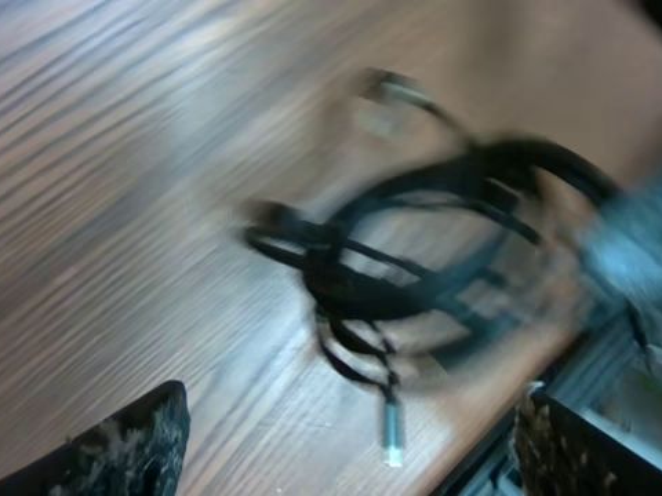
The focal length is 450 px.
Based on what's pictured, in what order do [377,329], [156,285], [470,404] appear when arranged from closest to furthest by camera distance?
[156,285]
[377,329]
[470,404]

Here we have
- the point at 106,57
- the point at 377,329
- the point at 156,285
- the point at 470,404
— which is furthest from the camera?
the point at 470,404

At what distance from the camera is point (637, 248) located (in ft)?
0.407

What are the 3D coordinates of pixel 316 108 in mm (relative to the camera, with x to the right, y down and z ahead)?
(-6, -66, 213)

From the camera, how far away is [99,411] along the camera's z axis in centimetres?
20.9

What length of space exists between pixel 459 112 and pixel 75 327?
218 millimetres

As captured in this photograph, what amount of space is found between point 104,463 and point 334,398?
0.690ft

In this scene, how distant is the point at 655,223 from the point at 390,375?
0.188 m

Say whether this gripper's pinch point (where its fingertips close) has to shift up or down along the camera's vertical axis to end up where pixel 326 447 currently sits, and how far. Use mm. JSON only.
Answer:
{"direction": "down", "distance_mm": 87}

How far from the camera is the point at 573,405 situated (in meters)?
0.350

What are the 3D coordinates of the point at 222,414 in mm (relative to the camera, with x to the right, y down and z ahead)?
(-56, 86, 236)

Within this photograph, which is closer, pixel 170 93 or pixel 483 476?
pixel 170 93

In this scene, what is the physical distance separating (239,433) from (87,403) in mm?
77

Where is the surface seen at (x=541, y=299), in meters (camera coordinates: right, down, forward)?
(0.157, 0.039, 0.324)

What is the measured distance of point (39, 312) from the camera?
0.614 feet

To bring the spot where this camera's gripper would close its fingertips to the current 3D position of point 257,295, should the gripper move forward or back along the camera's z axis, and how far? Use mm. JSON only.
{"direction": "forward", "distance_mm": 131}

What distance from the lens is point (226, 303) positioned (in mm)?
220

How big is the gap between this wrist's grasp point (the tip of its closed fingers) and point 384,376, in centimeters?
19.0

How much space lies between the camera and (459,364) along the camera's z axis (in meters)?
0.305

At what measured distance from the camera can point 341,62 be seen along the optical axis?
0.694 ft

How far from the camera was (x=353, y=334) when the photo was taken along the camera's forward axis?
0.849 ft

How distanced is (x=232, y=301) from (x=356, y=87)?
0.120 m

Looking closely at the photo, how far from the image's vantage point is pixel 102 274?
193 mm

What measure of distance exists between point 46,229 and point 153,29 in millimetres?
88

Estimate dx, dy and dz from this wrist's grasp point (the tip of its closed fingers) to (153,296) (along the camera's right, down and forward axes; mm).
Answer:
(-84, -12, 110)

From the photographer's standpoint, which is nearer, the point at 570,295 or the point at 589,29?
the point at 589,29

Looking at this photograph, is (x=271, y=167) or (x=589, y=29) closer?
(x=271, y=167)
